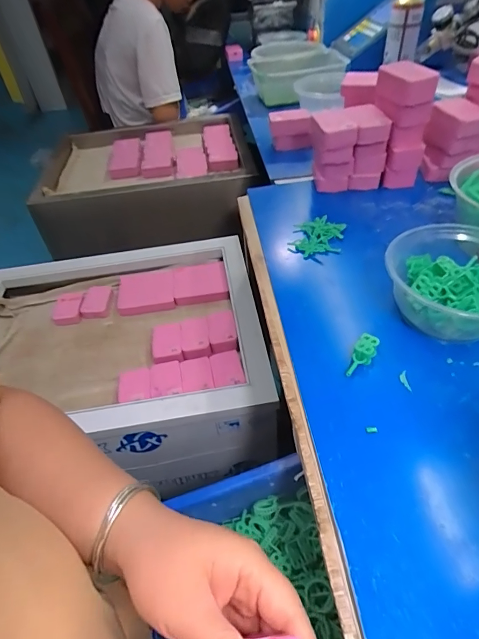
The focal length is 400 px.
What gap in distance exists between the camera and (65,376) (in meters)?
0.642

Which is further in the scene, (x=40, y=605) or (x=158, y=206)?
(x=158, y=206)

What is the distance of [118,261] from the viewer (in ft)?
2.560

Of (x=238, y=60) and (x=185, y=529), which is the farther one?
(x=238, y=60)

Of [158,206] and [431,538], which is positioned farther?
[158,206]

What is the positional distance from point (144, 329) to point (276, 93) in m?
0.576

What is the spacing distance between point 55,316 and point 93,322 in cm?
7.2

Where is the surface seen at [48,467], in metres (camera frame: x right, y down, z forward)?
(-0.137, 0.106, 0.286)

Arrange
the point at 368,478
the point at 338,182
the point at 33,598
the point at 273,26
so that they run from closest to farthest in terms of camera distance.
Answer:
the point at 33,598
the point at 368,478
the point at 338,182
the point at 273,26

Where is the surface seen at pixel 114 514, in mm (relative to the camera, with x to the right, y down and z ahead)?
(-78, 122, 249)

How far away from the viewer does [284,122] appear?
68.1cm

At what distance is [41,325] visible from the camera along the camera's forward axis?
72.1 centimetres

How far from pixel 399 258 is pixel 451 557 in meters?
0.261

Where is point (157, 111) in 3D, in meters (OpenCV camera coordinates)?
(-0.228, -0.578, 1.107)

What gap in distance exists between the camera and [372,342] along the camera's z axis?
36.7cm

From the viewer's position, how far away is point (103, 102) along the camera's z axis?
1260 millimetres

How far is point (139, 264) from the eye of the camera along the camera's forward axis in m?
0.780

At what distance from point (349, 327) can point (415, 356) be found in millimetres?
68

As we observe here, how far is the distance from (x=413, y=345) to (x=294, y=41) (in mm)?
1055

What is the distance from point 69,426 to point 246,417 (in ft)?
0.882

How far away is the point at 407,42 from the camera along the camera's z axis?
0.856 metres

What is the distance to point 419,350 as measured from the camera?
14.80 inches

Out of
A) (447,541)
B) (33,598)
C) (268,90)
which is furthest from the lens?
(268,90)
